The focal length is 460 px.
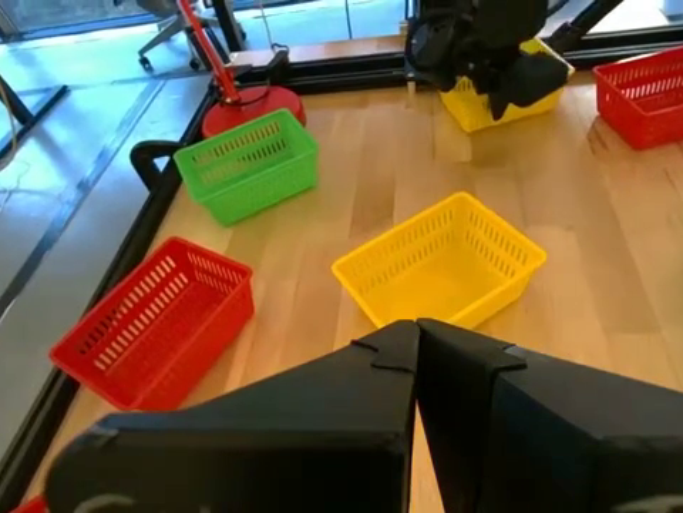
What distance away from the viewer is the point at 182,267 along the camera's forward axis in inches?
19.61

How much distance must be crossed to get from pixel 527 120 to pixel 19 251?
7.743 ft

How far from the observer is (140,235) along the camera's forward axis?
1.882 feet

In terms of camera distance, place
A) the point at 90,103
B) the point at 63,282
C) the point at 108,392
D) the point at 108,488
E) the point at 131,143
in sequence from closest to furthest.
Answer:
1. the point at 108,488
2. the point at 108,392
3. the point at 63,282
4. the point at 131,143
5. the point at 90,103

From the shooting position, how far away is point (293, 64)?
0.787 metres

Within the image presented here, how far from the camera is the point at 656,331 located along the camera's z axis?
37.3 cm

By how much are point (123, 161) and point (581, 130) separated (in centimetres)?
249.8

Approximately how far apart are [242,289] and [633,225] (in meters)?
0.396

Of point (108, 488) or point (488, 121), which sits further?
point (488, 121)

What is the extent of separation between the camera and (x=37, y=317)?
6.175 ft

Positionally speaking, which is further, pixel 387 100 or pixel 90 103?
pixel 90 103

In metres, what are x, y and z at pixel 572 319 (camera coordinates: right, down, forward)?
(0.207, 0.057, 0.396)

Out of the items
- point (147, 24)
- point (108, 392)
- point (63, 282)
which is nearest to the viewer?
point (108, 392)

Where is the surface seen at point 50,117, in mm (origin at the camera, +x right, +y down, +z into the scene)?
(-1860, -890, 3075)

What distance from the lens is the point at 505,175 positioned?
1.761 ft

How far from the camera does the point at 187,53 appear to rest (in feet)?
10.917

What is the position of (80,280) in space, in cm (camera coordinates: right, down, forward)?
(-108.2, 9.8, 198.5)

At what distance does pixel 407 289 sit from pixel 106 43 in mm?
4097

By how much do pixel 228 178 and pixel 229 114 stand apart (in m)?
0.114

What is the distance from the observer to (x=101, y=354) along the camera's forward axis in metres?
0.454

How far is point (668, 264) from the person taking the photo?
41.4cm

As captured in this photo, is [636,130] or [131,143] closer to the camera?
[636,130]

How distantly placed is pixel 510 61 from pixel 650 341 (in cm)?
30.4
